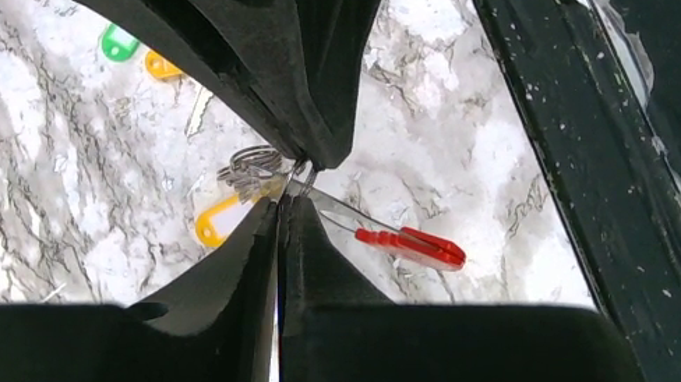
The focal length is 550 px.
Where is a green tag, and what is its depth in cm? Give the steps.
Location: (119, 45)
Edge pixels: (102, 35), (132, 56)
Apparent span = sqrt((132 - 102)^2 + (56 - 35)^2) = 37 px
True span ≈ 2.4 cm
Distance = focal length * true span / apparent span = 550 * 2.4 / 37 = 35.7 cm
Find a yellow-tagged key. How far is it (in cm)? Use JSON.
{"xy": [159, 73], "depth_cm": 33.9}
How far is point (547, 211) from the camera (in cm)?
31.7
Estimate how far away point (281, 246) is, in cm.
12.9
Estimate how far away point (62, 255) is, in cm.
32.2
